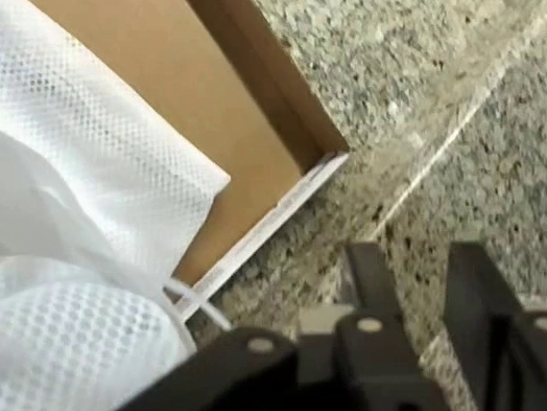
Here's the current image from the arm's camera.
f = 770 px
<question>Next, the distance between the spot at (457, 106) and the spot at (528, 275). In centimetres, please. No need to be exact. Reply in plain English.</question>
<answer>The actual distance between the spot at (457, 106) and the spot at (528, 275) is close to 19 centimetres.</answer>
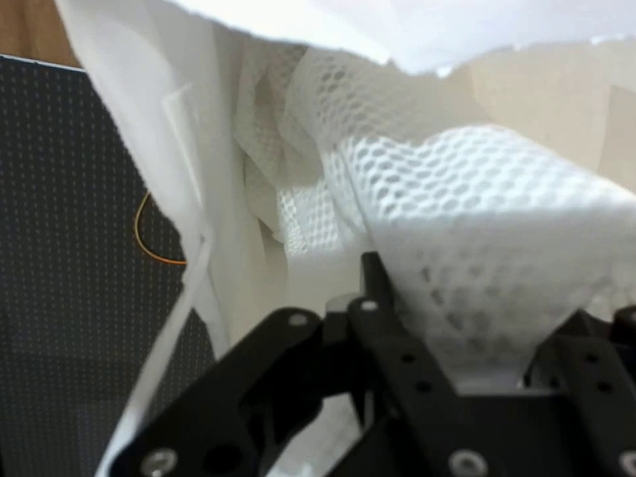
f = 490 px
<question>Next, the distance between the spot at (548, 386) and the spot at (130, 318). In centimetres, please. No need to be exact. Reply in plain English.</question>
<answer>The actual distance between the spot at (548, 386) and the spot at (130, 318) is close to 154 centimetres.</answer>
